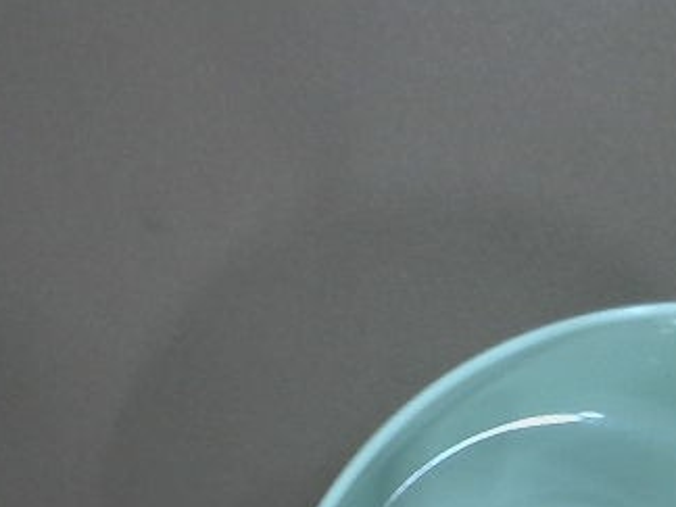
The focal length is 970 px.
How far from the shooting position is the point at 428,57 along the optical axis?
0.572 feet

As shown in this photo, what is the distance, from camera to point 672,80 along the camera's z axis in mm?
181

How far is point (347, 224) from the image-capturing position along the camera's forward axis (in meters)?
0.169

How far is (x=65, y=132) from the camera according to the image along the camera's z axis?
16.3 centimetres

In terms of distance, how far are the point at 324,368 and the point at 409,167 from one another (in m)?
0.038

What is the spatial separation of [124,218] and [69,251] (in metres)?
0.011

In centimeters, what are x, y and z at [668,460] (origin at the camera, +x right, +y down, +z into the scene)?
(5.6, 3.6, 17.0)

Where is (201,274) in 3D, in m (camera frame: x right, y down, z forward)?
(-0.023, 0.003, 0.164)

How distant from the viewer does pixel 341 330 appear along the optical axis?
16.7cm

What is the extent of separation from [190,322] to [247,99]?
40 mm

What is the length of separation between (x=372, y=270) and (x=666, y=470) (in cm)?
6.1

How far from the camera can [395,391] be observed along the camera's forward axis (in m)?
0.167

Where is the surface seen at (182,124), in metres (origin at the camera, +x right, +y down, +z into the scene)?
(-0.027, -0.022, 0.166)

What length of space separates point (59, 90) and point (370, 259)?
0.198ft

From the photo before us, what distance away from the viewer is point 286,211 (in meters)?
0.167

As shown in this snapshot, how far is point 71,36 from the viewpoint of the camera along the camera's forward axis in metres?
0.165

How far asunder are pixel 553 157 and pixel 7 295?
0.097 metres

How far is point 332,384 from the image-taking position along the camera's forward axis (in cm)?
16.5
